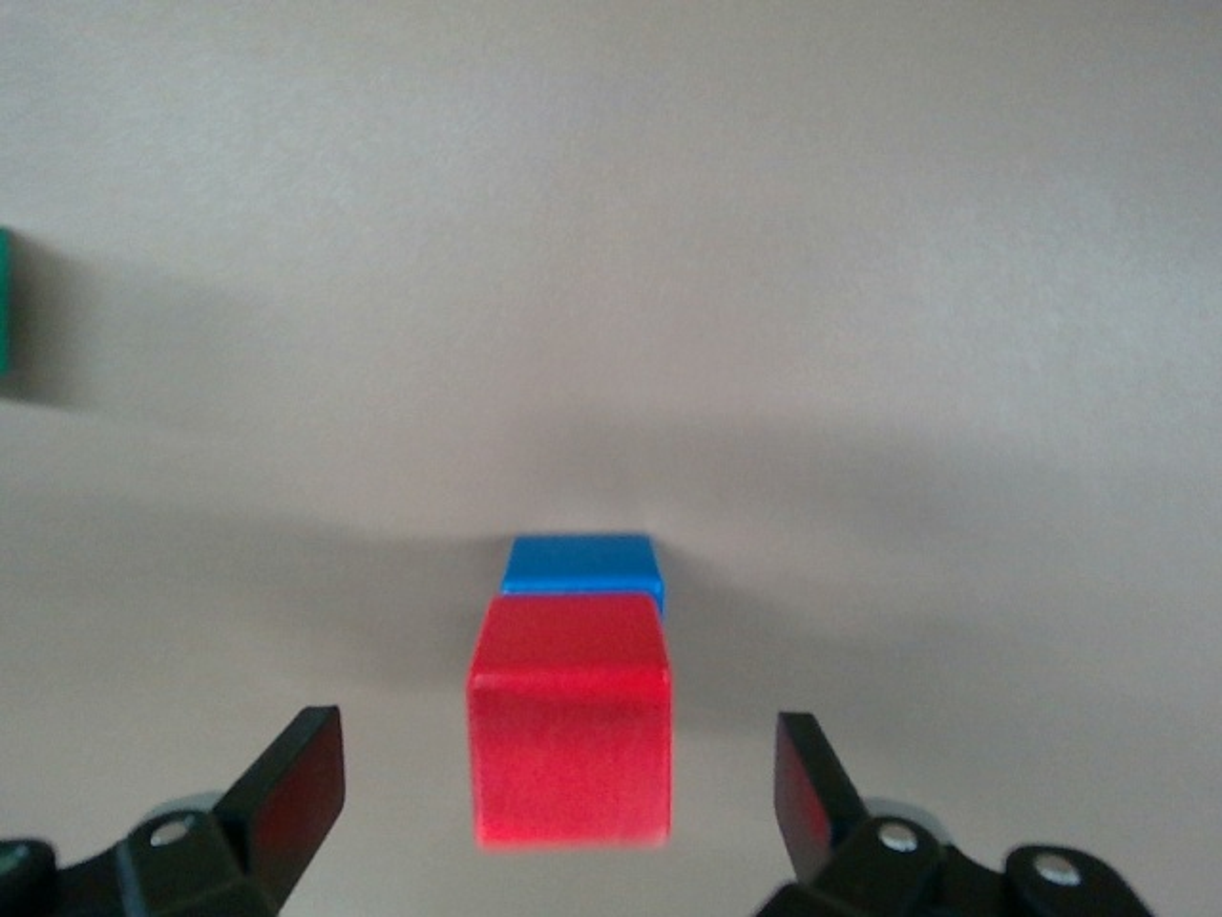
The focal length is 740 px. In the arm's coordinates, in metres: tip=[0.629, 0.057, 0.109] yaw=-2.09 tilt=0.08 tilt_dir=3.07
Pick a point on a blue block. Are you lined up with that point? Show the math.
Blue block: pixel (548, 564)
Spot straight below the gripper: (568, 693)
Error right in the image ≈ -0.007 m
Error up in the image ≈ 0.012 m
Image right, in the arm's axes = (cos(yaw), sin(yaw)) = (cos(-2.09), sin(-2.09)) = (-0.496, -0.868)
Image up, in the arm's axes = (-sin(yaw), cos(yaw)) = (0.868, -0.496)
Move = error right × image right + error up × image up = -0.007 × (-0.496, -0.868) + 0.012 × (0.868, -0.496) = (0.014, 0.000) m
New position = tip + move = (0.629, 0.057) + (0.014, 0.000) = (0.643, 0.057) m
Distance to move = √(0.014² + 0.000²) = 0.014 m
Lined up (within 0.02 m)? 0.014 < 0.02, so yes
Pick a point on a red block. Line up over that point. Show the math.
Red block: pixel (569, 669)
Spot straight below the gripper: (568, 693)
Error right in the image ≈ 0.000 m
Error up in the image ≈ 0.004 m
Image right, in the arm's axes = (cos(yaw), sin(yaw)) = (cos(-2.09), sin(-2.09)) = (-0.496, -0.868)
Image up, in the arm's axes = (-sin(yaw), cos(yaw)) = (0.868, -0.496)
Move = error right × image right + error up × image up = 0.000 × (-0.496, -0.868) + 0.004 × (0.868, -0.496) = (0.003, -0.002) m
New position = tip + move = (0.629, 0.057) + (0.003, -0.002) = (0.632, 0.055) m
Distance to move = √(0.003² + (-0.002)²) = 0.004 m
Lined up before moving (within 0.02 m)? 0.004 < 0.02, so yes
